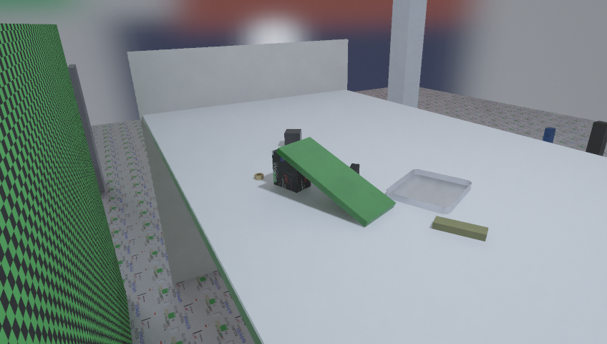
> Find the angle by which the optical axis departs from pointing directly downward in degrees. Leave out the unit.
68
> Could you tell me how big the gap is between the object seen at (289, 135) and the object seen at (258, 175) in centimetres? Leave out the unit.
21.0
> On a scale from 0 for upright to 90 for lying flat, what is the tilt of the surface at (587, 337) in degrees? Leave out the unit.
90
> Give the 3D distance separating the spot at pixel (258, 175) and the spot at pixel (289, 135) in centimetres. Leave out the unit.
22.1
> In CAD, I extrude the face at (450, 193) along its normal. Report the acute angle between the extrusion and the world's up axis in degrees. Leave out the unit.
0
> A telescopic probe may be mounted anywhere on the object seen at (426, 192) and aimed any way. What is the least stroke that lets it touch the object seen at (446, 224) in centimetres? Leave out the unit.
3.6
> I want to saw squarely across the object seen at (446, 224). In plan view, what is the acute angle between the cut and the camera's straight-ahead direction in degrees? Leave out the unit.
31
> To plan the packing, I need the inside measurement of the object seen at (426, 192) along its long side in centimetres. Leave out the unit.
14.8
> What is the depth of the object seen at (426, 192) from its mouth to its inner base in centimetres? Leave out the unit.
1.3
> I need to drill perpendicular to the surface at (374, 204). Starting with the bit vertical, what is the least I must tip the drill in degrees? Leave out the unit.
23
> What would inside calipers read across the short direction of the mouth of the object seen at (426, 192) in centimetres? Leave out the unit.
12.7
